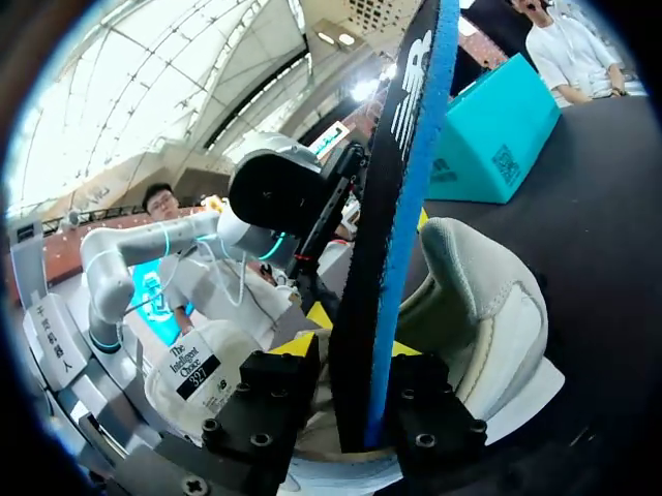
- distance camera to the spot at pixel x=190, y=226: 53.4 cm
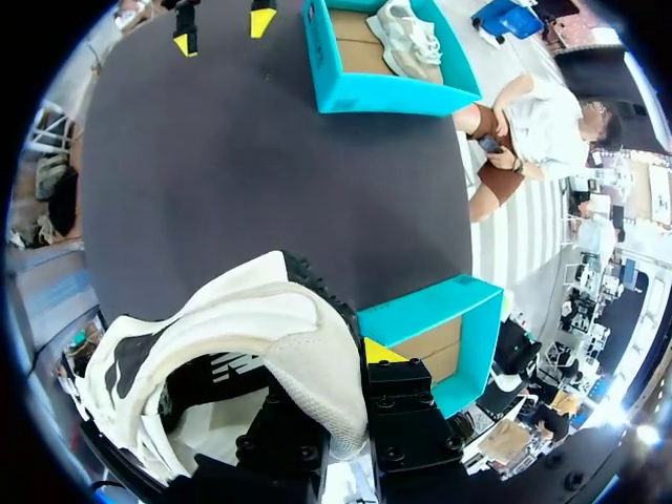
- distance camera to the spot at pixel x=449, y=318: 35.6 cm
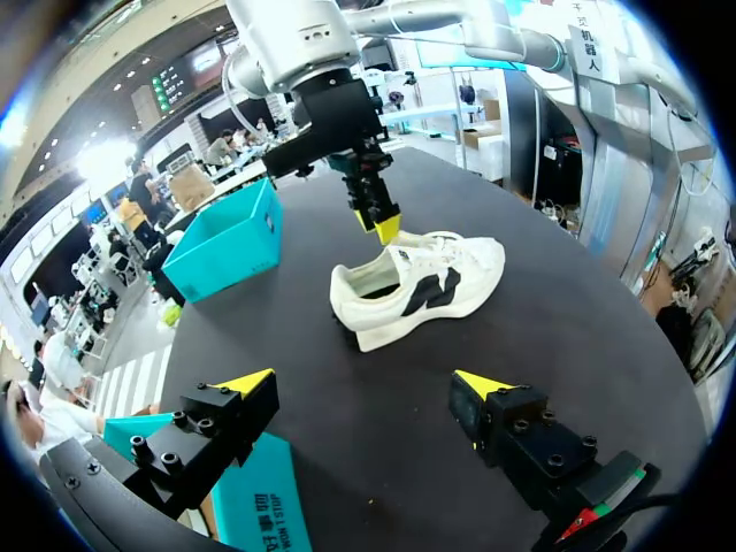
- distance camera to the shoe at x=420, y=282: 29.8 cm
